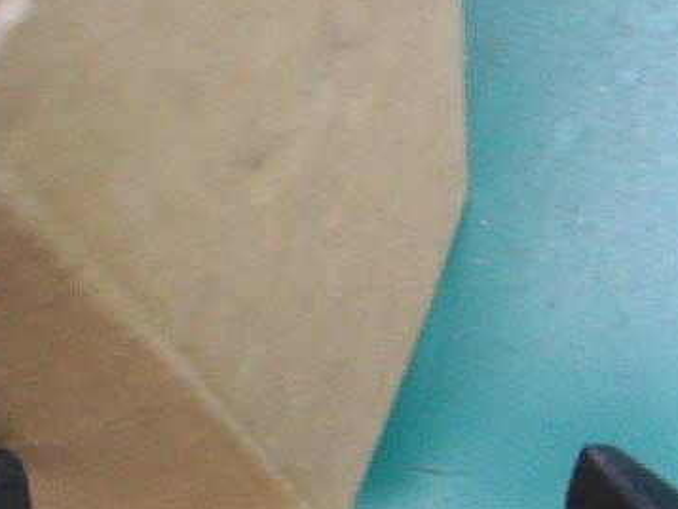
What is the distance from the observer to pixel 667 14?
0.254 metres

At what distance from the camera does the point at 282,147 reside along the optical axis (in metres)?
0.120

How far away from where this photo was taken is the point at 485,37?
0.266 meters

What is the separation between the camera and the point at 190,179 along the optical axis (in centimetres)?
10.1

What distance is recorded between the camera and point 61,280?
8.7 cm

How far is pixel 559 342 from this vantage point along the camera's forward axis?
0.828ft

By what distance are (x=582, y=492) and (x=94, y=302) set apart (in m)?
0.063

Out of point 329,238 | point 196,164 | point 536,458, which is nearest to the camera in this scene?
point 196,164

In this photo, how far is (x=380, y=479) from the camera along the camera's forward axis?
0.259m

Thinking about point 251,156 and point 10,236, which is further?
point 251,156

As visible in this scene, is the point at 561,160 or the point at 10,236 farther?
the point at 561,160

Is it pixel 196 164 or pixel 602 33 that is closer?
pixel 196 164

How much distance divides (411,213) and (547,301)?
8.1 centimetres

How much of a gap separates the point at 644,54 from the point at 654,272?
0.189 feet

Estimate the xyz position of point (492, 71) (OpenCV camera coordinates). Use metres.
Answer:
(0.042, -0.051, 0.264)

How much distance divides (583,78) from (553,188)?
1.20 inches

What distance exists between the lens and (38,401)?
11.2 centimetres

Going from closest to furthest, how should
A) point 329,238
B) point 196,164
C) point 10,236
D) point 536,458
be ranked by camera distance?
point 10,236
point 196,164
point 329,238
point 536,458

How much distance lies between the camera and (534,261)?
0.256 meters

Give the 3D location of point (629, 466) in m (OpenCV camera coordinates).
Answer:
(0.034, 0.025, 0.114)

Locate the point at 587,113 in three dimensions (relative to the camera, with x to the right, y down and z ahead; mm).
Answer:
(66, -38, 257)
